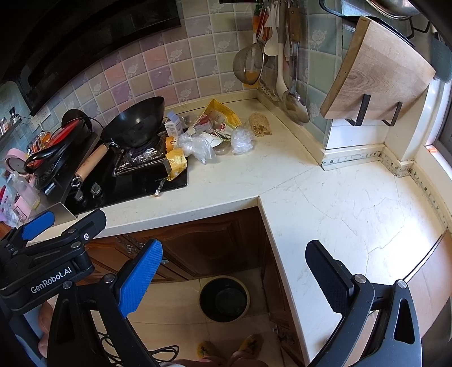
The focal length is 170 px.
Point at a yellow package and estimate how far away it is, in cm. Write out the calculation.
Pixel: (176, 158)
Edges: (175, 148), (177, 175)
Apparent size = √((177 - 175)² + (175 - 148)²) = 27 px
Actual size ≈ 6.4 cm
Depth = focal length · actual size / apparent size = 170 · 6.4 / 27 = 40.3 cm
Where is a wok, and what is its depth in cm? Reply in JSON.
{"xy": [138, 128], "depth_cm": 38.4}
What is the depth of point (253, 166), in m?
0.423
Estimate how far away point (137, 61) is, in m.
0.482
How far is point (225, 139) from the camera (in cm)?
45.8
